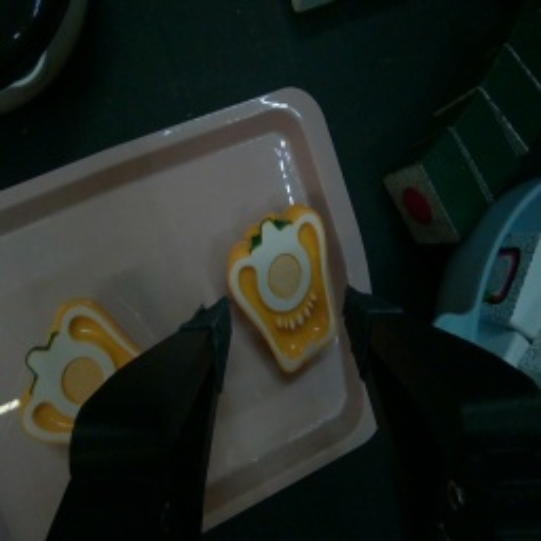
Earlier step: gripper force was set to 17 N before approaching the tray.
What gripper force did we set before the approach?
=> The gripper force was set to 17 N.
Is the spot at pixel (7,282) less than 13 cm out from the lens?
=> No.
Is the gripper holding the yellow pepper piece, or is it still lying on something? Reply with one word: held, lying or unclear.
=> Unclear
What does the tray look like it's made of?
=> Smooth, glossy plastic
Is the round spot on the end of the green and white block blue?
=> No, it's red
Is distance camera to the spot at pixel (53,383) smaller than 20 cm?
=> Yes.
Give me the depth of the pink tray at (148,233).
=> About 18.0 cm.
